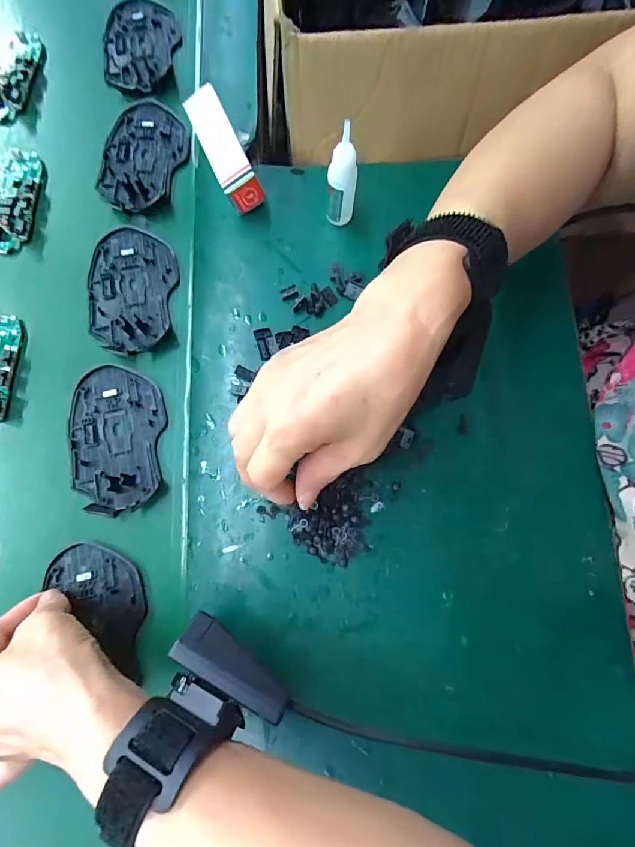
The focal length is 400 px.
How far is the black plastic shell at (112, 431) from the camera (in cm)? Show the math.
Edges: (115, 365), (115, 517)
Physical span ≈ 11.5 cm
Span in the image = 517 - 365 = 152 px
Distance from the camera = focal length · physical span / span in the image = 400 · 11.5 / 152 = 30.3 cm
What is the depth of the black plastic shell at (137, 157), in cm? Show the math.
Edges: (166, 107), (118, 210)
Physical span ≈ 10.3 cm
Span in the image = √((166 - 118)² + (210 - 107)²) = 114 px
Distance from the camera = focal length · physical span / span in the image = 400 · 10.3 / 114 = 36.1 cm
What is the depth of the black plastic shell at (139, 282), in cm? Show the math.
Edges: (131, 227), (131, 355)
Physical span ≈ 10.5 cm
Span in the image = 355 - 227 = 128 px
Distance from the camera = focal length · physical span / span in the image = 400 · 10.5 / 128 = 32.8 cm
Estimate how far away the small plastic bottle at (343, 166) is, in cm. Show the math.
Edges: (345, 119), (345, 225)
Physical span ≈ 8.0 cm
Span in the image = 225 - 119 = 106 px
Distance from the camera = focal length · physical span / span in the image = 400 · 8.0 / 106 = 30.2 cm
